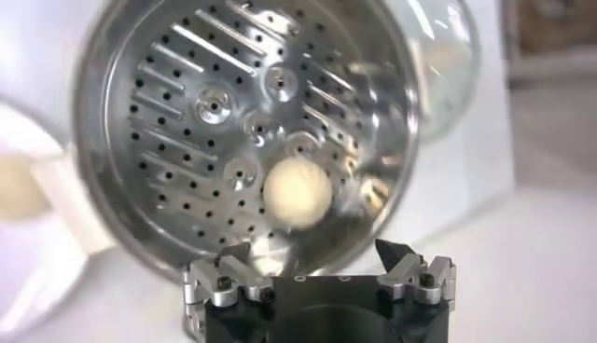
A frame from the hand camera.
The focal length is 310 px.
How far apart are pixel (x=312, y=118) and pixel (x=576, y=169) in real space, point to point? (in mm) No need to be exact. Answer: 709 mm
How far apart are pixel (x=352, y=27) and pixel (x=550, y=48) in real space, point to point? (in mm) No need to be exact. Answer: 1393 mm
How far apart are pixel (x=242, y=325) and pixel (x=173, y=58) in real space, point to point? (in mm) No need to be exact. Answer: 246 mm
Work out how far pixel (x=312, y=118) is from the camera's viewpoint. (in mm) No need to be exact. Answer: 342 mm
